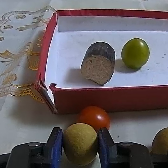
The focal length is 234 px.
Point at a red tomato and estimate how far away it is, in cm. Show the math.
Location: (93, 117)
Endpoints: (80, 111), (110, 124)
Size in pixels = √((110 − 80)² + (124 − 111)²) = 33 px
Physical size ≈ 2.5 cm
Distance = focal length × physical size / size in pixels = 234 × 2.5 / 33 = 17.7 cm
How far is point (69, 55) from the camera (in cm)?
29.2
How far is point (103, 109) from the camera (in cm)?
20.0
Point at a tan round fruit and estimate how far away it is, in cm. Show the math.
Location: (80, 148)
Endpoints: (80, 122), (80, 166)
Size in pixels = 166 − 122 = 44 px
Physical size ≈ 2.7 cm
Distance = focal length × physical size / size in pixels = 234 × 2.7 / 44 = 14.4 cm
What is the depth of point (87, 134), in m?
0.137
